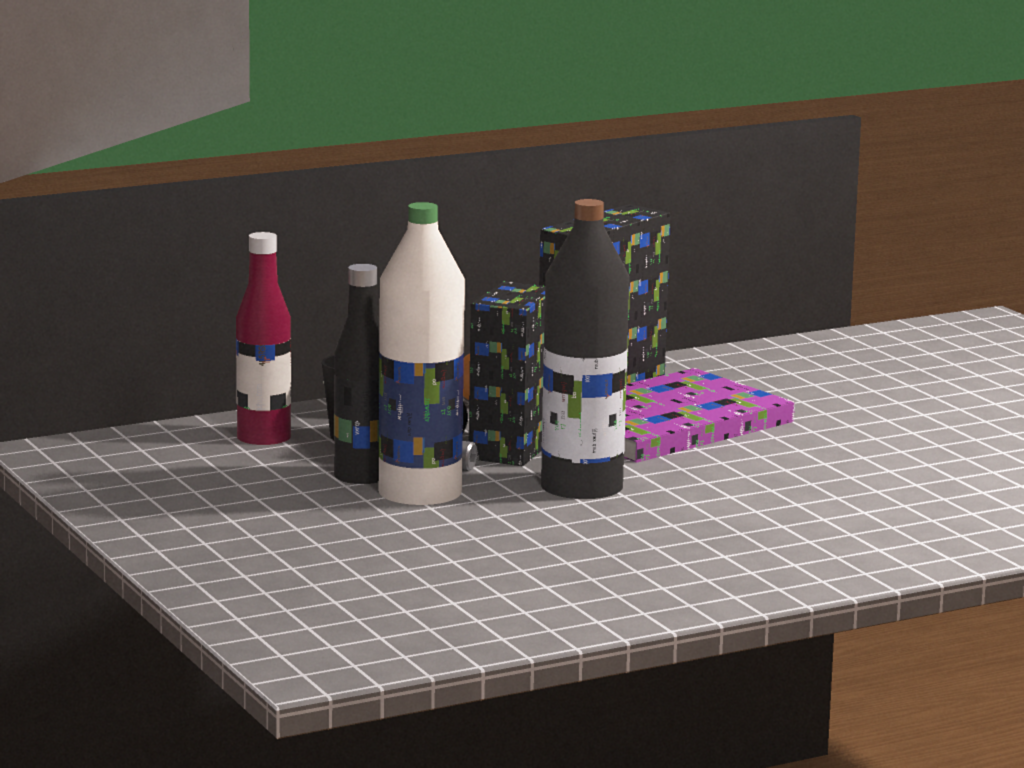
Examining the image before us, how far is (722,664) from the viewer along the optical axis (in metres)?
4.405

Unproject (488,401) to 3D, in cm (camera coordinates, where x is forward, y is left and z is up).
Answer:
(333.8, 2.5, -1.9)

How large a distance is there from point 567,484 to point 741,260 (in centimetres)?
105.7

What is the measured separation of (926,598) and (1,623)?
1343mm

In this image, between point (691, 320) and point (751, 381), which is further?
point (691, 320)

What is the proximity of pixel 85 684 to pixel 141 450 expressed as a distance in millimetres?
653

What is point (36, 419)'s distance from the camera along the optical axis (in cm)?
380.0

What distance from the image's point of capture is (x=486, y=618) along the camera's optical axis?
2.913 m

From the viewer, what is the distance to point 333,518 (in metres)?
3.174

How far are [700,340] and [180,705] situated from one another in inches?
34.31

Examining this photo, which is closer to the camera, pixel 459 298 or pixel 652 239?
pixel 459 298

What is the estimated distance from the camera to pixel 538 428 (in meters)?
3.376

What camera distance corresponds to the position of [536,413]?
3.364m

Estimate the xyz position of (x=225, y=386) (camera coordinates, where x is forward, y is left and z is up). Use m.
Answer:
(3.910, 0.364, -0.003)

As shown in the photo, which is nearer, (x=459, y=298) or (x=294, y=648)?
(x=294, y=648)

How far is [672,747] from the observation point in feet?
14.447

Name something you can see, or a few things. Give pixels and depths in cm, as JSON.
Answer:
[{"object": "box", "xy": [507, 373], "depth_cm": 332.0}]

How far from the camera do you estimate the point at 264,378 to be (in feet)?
11.080
